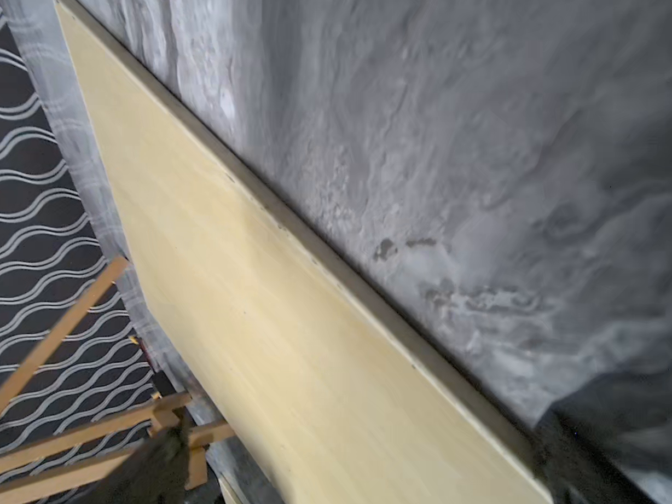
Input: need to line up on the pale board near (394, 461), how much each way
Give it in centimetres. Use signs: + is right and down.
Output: 0.9, 5.0
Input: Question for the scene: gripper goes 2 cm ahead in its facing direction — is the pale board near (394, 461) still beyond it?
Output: yes
